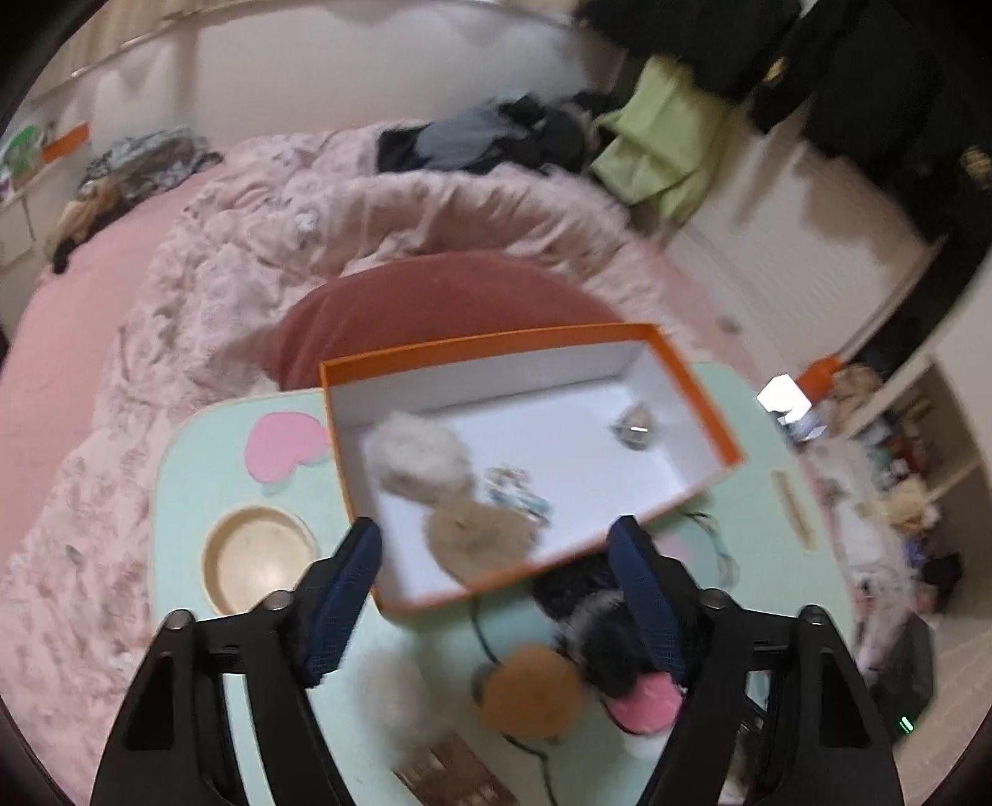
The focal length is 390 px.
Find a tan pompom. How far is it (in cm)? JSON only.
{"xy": [478, 534], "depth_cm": 19.5}
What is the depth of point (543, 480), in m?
0.253
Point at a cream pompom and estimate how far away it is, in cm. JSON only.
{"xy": [419, 459], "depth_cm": 20.3}
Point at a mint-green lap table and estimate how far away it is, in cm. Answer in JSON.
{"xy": [186, 472], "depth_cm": 19.5}
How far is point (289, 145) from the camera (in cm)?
61.2
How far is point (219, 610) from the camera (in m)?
0.164
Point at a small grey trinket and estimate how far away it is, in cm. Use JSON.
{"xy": [636, 428], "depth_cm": 27.6}
